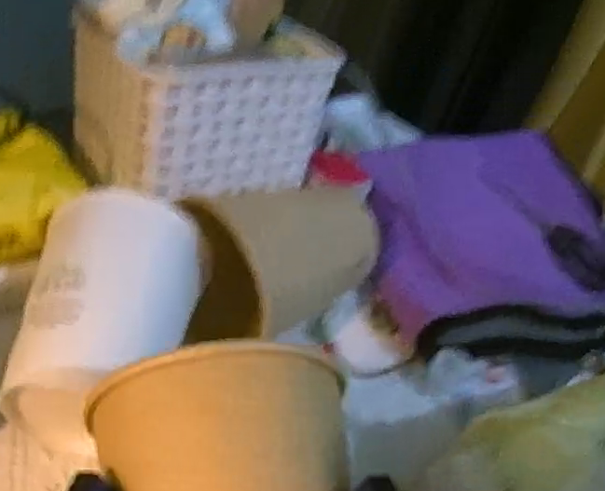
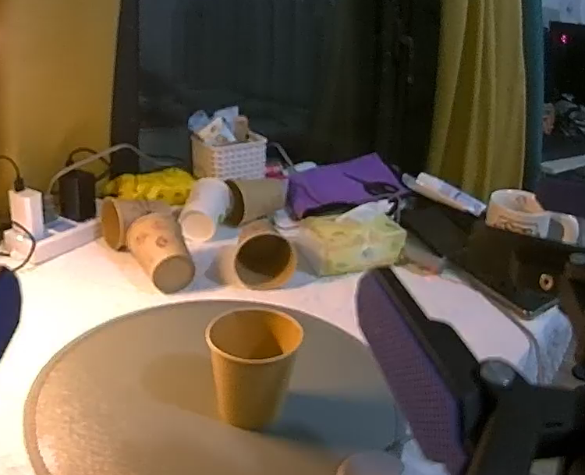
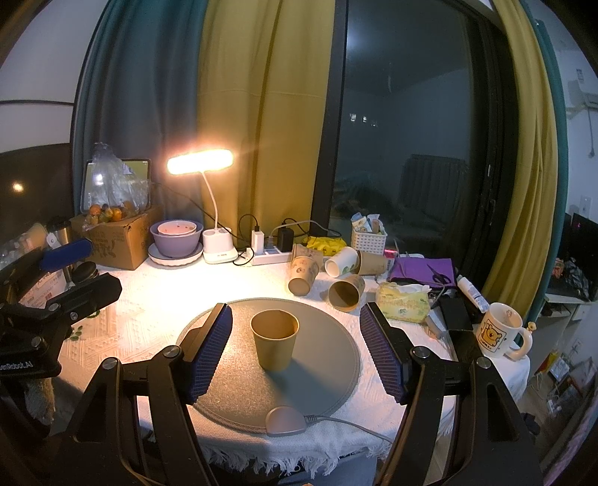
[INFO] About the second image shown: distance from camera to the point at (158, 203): 65.2 centimeters
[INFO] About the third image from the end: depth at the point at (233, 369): 11.6 centimeters
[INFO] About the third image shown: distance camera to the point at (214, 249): 66.8 centimeters
